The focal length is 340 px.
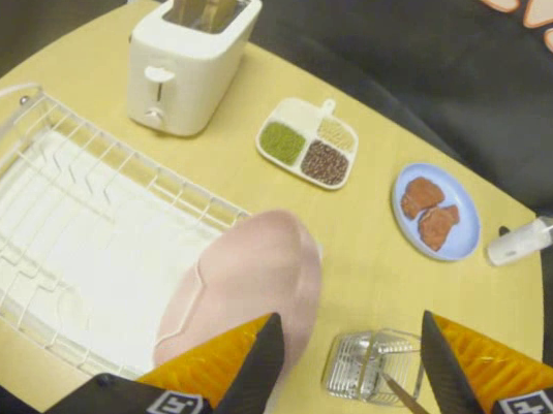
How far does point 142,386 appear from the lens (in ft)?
0.278

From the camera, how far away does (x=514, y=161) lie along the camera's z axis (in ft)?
2.433

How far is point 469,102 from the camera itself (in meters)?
0.684

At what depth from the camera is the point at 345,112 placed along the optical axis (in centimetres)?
66.1

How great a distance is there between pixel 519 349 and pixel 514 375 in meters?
0.630

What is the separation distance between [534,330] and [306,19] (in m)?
0.983

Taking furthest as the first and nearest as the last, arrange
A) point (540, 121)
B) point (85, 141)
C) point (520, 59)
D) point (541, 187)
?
point (541, 187)
point (540, 121)
point (520, 59)
point (85, 141)

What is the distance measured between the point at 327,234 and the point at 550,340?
101.7 cm

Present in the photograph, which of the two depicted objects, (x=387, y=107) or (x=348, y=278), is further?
(x=387, y=107)

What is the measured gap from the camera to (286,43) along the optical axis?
2.564 ft

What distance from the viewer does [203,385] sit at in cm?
9.6

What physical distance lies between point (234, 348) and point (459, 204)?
631 mm

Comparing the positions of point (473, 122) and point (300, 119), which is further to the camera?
point (473, 122)

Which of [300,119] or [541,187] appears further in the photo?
[541,187]

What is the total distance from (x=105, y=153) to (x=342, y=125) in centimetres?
43.6

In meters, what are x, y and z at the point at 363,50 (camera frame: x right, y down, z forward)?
(0.188, -0.430, 0.708)

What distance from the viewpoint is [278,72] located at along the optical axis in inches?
26.18

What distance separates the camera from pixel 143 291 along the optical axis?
0.383 m

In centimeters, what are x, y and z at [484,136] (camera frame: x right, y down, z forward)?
(52.6, -20.8, 73.4)

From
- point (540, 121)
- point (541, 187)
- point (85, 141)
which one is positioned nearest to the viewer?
point (85, 141)

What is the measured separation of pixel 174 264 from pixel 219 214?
0.109 m

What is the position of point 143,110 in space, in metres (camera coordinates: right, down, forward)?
(-0.213, -0.160, 0.475)

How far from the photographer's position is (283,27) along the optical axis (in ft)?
2.435
